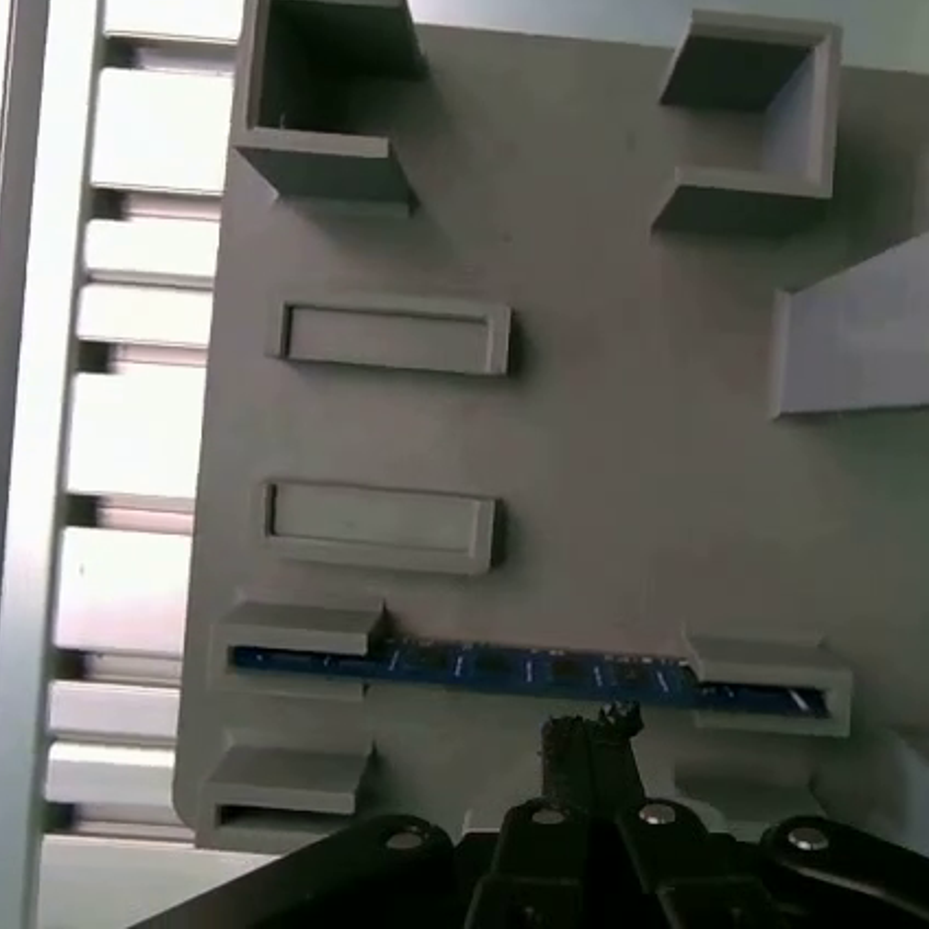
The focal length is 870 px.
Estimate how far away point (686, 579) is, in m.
0.219
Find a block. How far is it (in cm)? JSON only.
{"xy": [391, 331], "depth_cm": 20.9}
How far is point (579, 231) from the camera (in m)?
0.219
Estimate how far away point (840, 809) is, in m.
0.219
